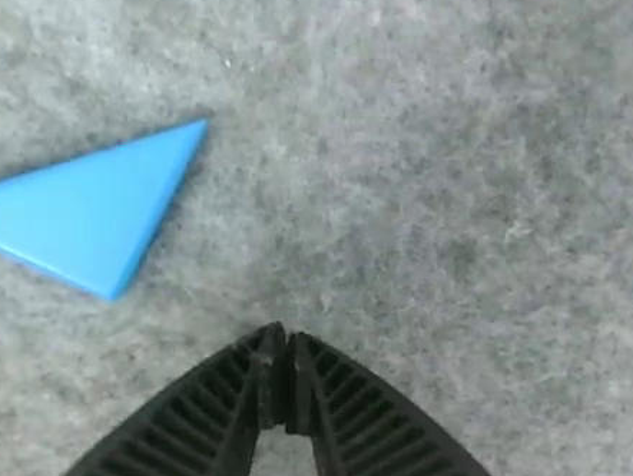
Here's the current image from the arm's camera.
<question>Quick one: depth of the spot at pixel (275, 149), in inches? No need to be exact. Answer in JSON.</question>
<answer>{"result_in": 5}</answer>
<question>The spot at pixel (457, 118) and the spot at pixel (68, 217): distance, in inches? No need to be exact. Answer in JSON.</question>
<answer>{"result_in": 3}</answer>
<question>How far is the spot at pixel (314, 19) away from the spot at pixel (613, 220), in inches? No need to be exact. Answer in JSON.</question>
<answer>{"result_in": 3}</answer>
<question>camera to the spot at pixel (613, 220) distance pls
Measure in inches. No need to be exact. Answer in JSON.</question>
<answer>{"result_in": 5}</answer>
